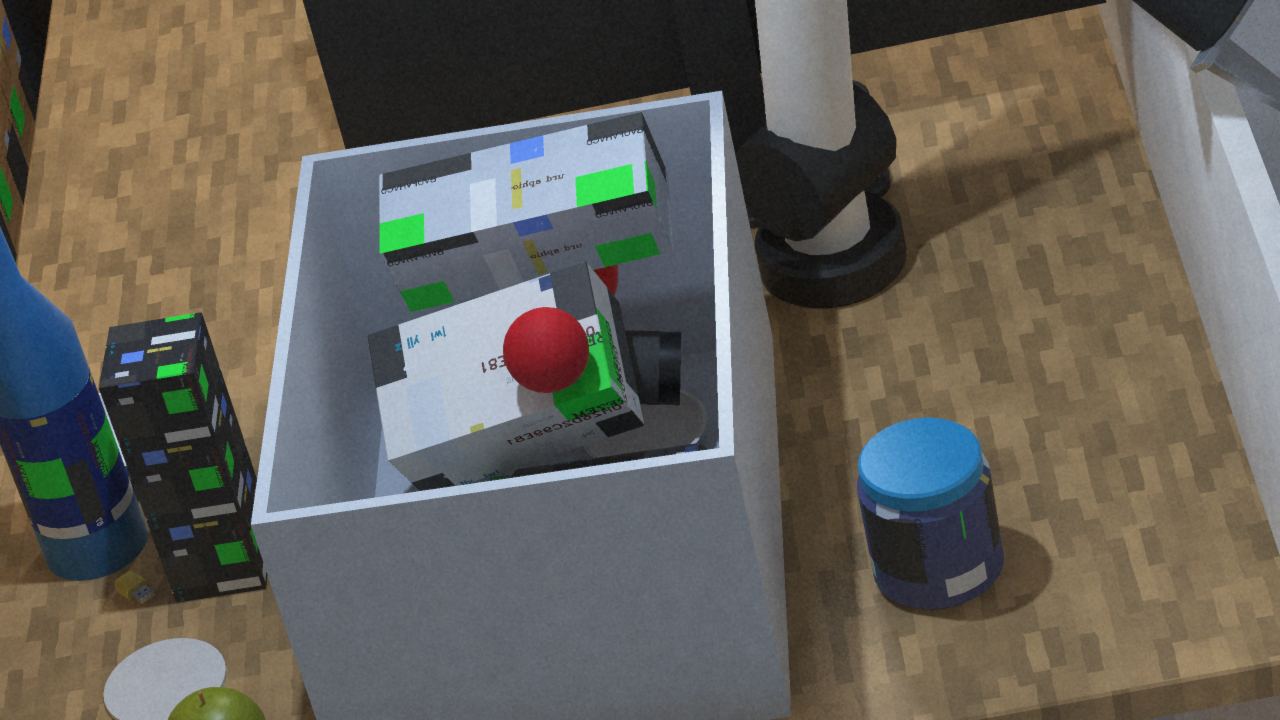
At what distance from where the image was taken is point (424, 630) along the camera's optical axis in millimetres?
2147

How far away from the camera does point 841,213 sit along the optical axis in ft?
8.198

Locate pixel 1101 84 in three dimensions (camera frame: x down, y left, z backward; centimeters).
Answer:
(-21.6, -36.3, -268.7)

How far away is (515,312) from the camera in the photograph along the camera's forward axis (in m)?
2.304

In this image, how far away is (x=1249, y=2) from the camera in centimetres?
209.1

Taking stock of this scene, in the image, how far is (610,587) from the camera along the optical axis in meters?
2.125

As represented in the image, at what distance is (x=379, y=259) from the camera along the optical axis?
2454 millimetres

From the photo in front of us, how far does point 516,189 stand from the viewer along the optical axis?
2319 millimetres

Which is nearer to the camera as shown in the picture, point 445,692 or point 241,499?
point 445,692

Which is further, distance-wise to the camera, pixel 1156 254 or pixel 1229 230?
pixel 1156 254

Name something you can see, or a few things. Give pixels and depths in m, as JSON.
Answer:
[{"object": "ball", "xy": [546, 350], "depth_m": 2.223}]

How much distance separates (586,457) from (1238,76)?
0.585m

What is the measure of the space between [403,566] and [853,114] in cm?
55.5

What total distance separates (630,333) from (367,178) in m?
0.218

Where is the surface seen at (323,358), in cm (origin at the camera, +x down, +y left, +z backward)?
(-0.1, 21.6, -233.7)

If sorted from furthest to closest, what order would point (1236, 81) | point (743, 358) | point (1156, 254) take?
point (1156, 254) → point (743, 358) → point (1236, 81)

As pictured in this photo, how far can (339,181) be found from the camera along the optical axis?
7.915 feet

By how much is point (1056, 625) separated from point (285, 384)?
0.522m
